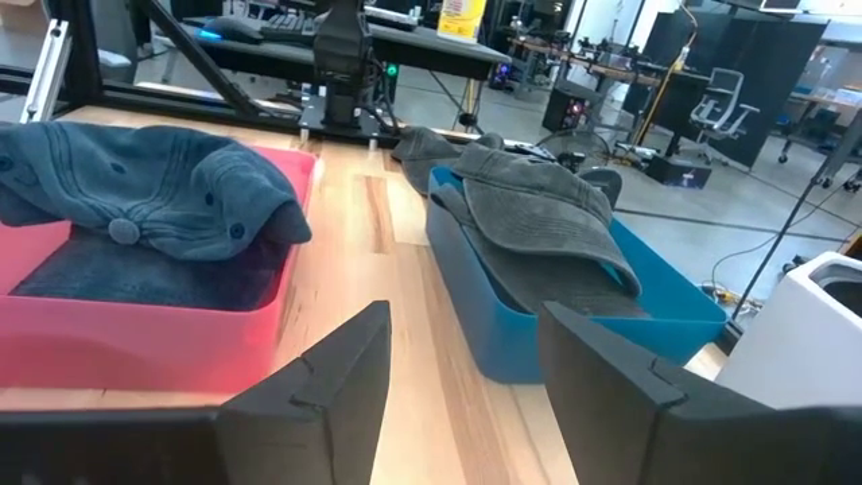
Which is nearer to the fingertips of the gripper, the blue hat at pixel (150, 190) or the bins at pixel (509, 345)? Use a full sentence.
Relative to the fingertips, the closer of the blue hat at pixel (150, 190) and the bins at pixel (509, 345) is the bins.
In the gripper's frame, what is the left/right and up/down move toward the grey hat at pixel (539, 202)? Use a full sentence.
The sideways and vertical offset from the gripper's axis to the grey hat at pixel (539, 202) is 8.0 centimeters right and 3.8 centimeters down.
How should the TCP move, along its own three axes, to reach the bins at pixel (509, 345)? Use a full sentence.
The TCP reaches the bins at pixel (509, 345) after a tool-frame translation of 4.1 centimeters right, 10.3 centimeters down and 14.3 centimeters forward.
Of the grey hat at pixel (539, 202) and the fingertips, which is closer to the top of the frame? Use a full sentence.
The grey hat at pixel (539, 202) is closer to the top edge than the fingertips.
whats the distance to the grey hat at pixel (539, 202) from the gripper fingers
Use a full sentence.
Measured from the fingertips, the grey hat at pixel (539, 202) is 26.6 centimeters away.
